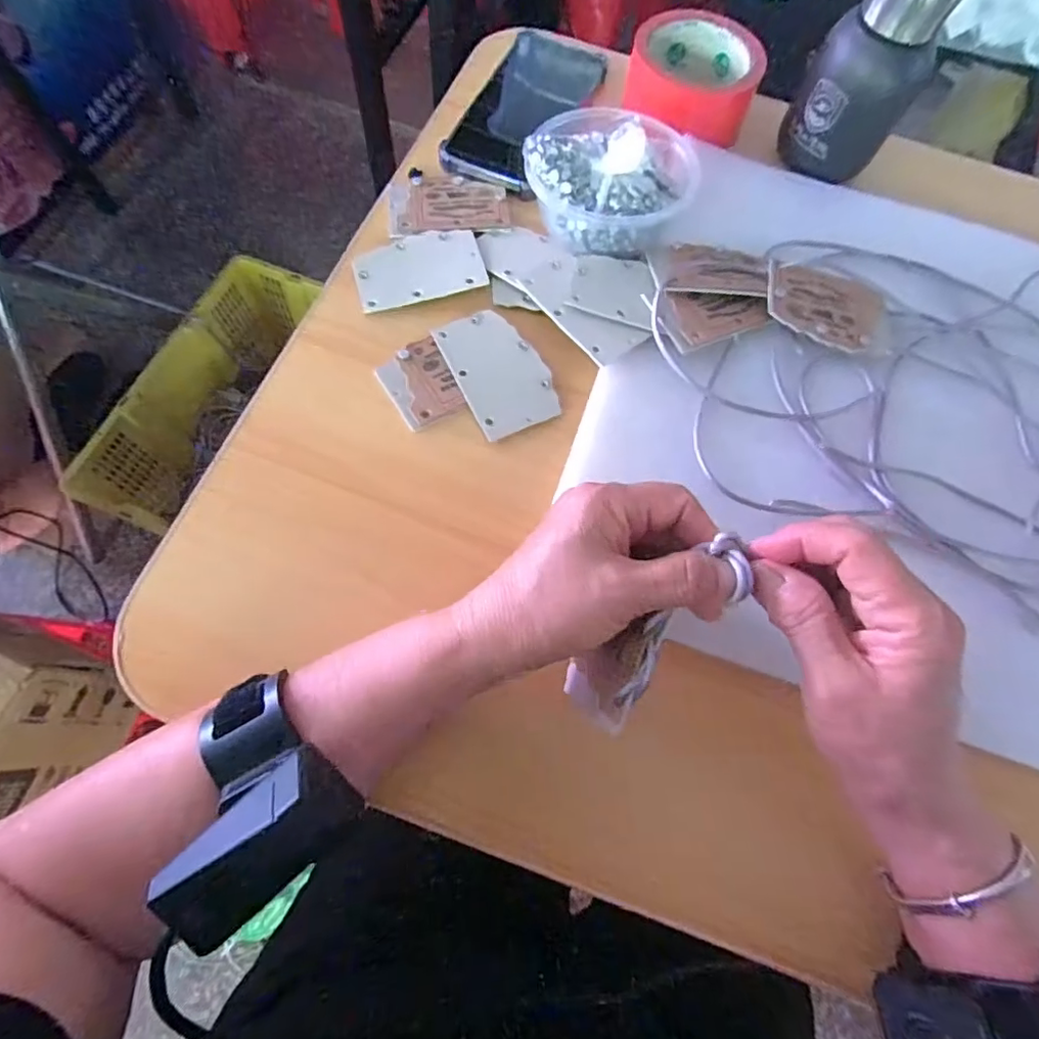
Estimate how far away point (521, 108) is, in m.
0.441
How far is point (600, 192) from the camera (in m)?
0.354
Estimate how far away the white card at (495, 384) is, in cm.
36.1
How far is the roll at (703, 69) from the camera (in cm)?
44.0
